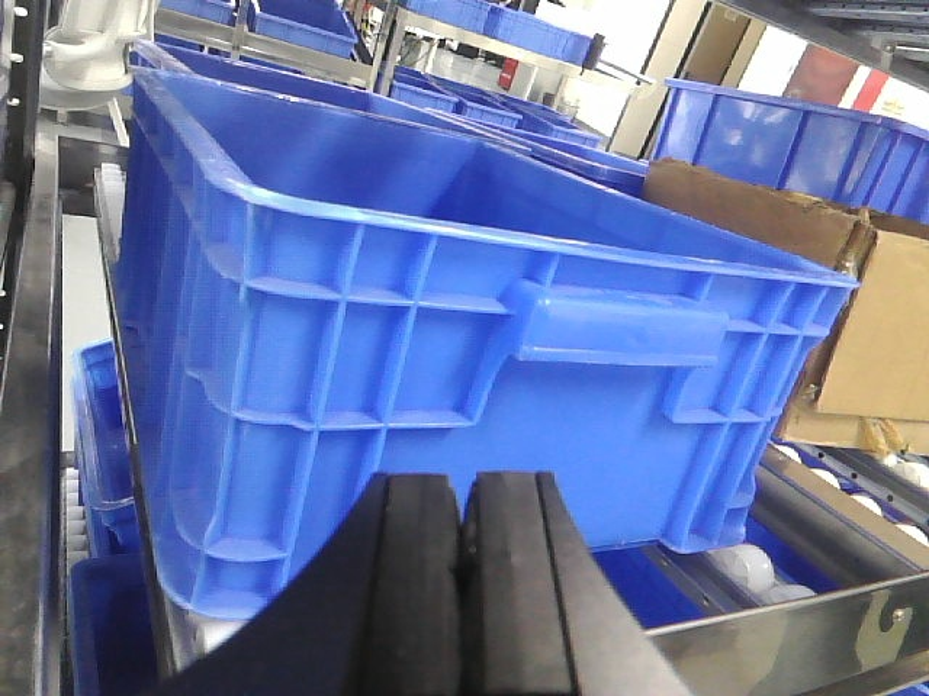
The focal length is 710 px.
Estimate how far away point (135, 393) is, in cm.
39.8
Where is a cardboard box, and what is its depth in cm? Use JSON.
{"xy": [857, 321], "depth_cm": 57.2}
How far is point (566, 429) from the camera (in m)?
0.326
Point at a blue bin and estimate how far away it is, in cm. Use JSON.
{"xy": [437, 334], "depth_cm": 27.0}
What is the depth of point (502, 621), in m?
0.077
